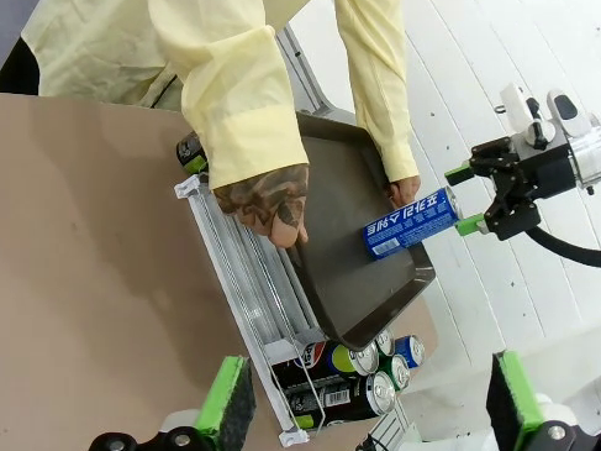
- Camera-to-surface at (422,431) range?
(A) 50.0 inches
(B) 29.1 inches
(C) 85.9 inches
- C
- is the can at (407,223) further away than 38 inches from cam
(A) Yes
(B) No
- B
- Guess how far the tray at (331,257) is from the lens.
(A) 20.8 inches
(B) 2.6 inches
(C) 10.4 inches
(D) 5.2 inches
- A
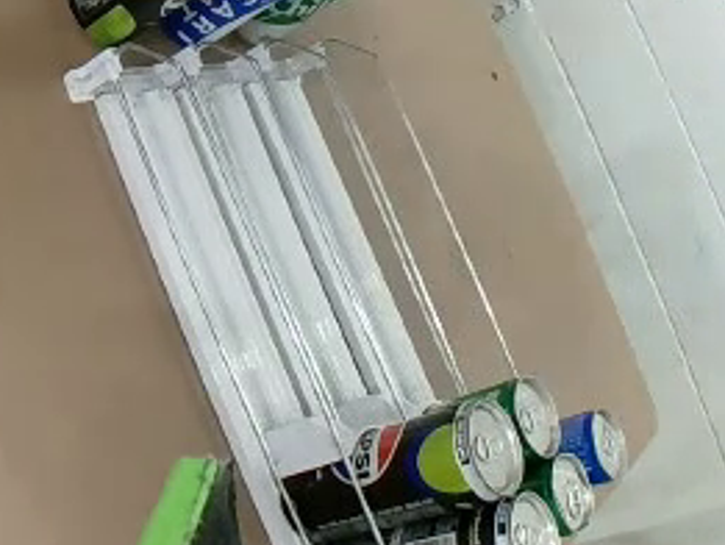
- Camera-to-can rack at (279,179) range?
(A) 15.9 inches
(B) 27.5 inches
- B
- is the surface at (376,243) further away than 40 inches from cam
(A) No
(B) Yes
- A
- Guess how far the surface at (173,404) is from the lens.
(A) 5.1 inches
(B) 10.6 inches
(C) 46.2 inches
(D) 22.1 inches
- D
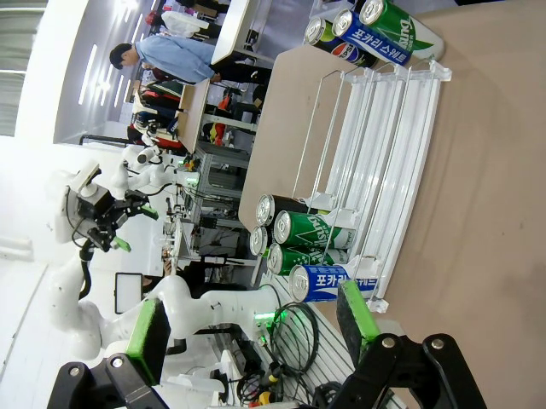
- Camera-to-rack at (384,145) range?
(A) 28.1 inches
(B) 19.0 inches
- B
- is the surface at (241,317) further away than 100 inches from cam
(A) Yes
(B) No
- B
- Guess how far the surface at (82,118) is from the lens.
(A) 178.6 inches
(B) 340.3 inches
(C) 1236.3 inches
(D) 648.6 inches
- A
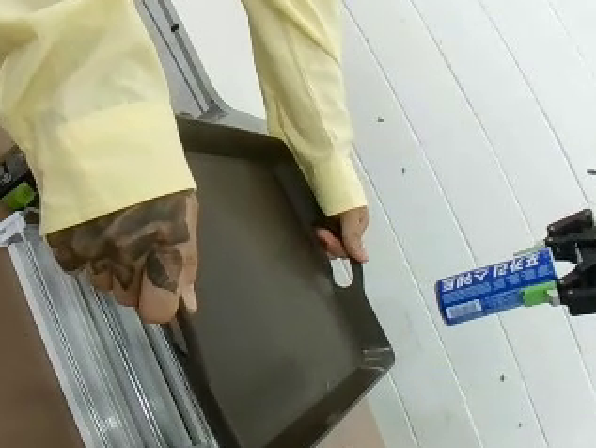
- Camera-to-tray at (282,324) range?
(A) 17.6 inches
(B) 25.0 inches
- B
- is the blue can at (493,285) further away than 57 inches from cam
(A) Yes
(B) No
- B
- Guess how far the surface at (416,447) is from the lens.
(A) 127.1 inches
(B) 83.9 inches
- B
